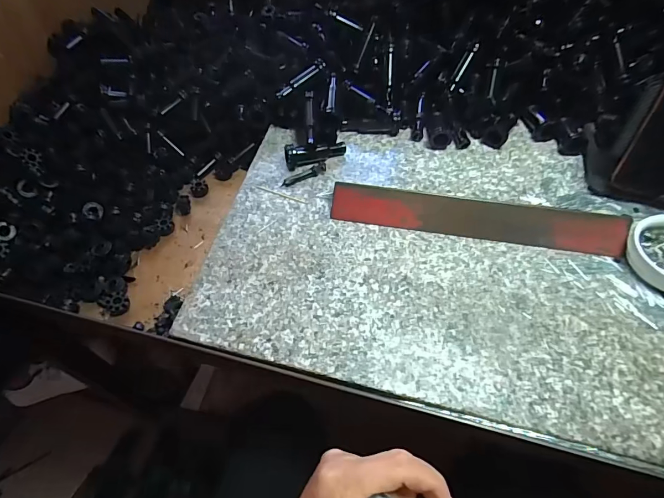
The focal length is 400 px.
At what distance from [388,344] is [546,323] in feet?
0.429

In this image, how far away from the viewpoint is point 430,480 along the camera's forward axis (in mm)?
218

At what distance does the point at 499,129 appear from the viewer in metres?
0.448

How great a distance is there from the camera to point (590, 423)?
29.3 centimetres

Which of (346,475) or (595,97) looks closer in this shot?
(346,475)

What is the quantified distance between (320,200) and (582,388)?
268 millimetres

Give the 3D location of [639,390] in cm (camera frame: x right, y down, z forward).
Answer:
(22.4, 10.4, 30.8)

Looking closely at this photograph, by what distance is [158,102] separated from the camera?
1.421ft

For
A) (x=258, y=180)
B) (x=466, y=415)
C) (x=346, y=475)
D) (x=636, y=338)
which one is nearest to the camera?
(x=346, y=475)

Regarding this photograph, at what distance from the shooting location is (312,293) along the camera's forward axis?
34.3cm

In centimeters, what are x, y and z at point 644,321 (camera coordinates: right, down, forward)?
(25.2, 5.9, 34.1)

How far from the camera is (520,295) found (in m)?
0.350

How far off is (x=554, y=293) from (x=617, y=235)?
3.36 inches

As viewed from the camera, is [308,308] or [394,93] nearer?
[308,308]

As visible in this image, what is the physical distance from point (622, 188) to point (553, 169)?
0.207 feet

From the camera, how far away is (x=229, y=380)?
90.8 centimetres

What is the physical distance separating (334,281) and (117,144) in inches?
10.88

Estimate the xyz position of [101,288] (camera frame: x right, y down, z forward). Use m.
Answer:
(-0.219, 0.037, 0.358)

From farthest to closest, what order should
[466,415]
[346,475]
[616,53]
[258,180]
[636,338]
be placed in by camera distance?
1. [616,53]
2. [258,180]
3. [636,338]
4. [466,415]
5. [346,475]

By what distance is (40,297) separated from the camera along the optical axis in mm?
344

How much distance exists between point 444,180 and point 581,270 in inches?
5.88

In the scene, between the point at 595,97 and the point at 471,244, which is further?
the point at 595,97

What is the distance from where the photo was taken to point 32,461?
37.63 inches
